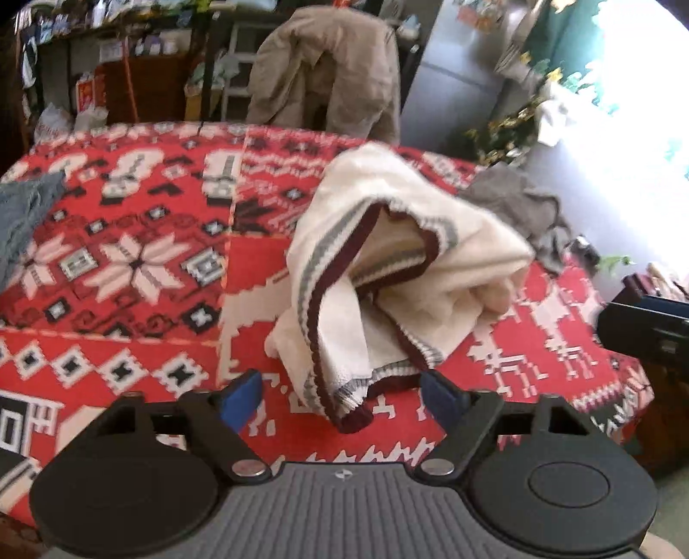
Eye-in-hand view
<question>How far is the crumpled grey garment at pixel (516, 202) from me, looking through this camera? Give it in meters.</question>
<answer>0.40 meters</answer>
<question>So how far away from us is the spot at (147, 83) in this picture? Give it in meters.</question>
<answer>1.12 meters</answer>
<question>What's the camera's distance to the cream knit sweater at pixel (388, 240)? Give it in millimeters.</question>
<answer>216 millimeters</answer>
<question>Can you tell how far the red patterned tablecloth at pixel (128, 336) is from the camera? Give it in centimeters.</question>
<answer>19 centimeters</answer>
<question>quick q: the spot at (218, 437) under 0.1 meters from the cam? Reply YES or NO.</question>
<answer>YES</answer>
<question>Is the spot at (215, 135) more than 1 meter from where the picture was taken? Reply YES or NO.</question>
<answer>NO</answer>
